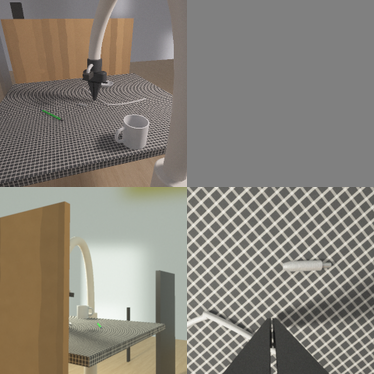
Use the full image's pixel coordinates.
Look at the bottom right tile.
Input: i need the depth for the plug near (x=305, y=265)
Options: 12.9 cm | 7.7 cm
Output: 12.9 cm
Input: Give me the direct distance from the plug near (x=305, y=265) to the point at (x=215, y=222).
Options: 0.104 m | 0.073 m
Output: 0.104 m
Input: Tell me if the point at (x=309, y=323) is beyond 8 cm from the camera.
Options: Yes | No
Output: Yes
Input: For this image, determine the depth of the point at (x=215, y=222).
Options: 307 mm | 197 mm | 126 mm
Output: 126 mm
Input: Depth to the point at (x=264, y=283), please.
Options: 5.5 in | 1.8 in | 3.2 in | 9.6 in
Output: 5.5 in
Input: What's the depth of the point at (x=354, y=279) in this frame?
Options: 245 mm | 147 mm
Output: 147 mm
